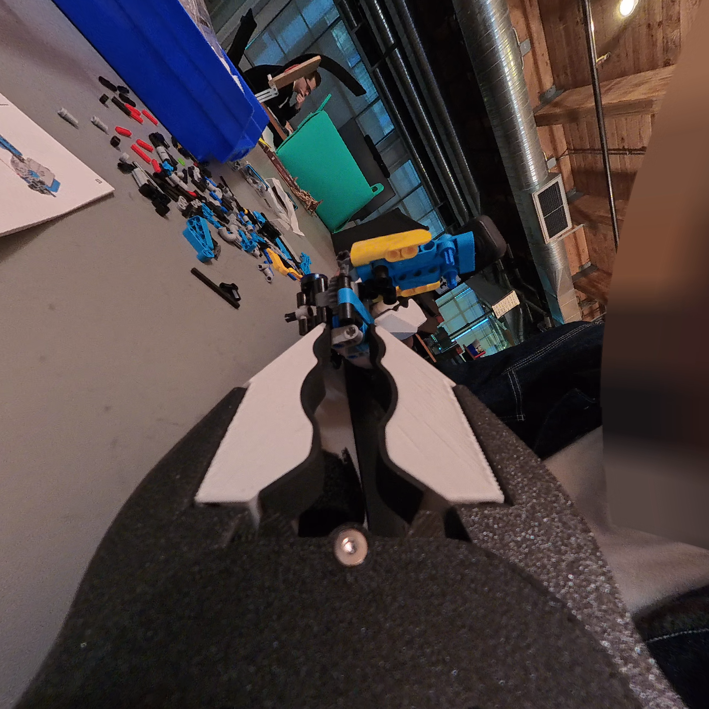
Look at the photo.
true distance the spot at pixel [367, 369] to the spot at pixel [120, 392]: 32.2 cm
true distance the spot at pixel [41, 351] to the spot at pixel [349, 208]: 140.4 cm
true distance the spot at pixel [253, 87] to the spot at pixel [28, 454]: 309.9 cm
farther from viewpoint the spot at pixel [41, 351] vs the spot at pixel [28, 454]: The spot at pixel [41, 351]
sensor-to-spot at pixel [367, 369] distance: 43.3 cm
